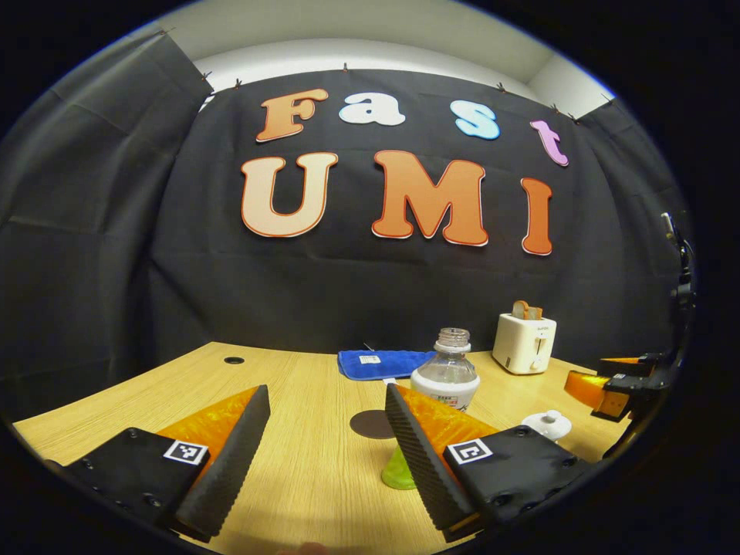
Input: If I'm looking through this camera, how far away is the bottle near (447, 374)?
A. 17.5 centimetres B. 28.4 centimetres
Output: A
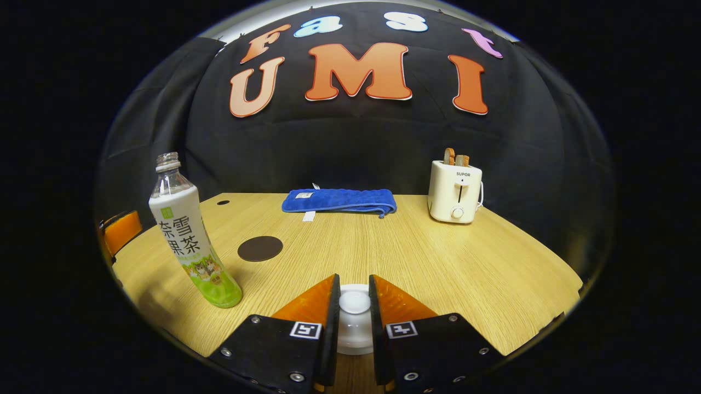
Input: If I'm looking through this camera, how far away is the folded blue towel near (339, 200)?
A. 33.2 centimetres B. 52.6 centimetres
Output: B
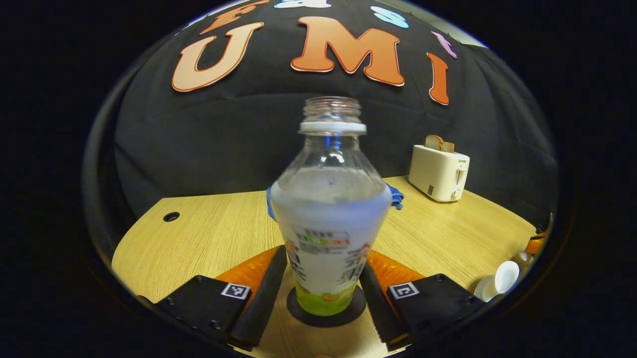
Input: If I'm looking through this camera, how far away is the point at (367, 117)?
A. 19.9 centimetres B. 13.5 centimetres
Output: A
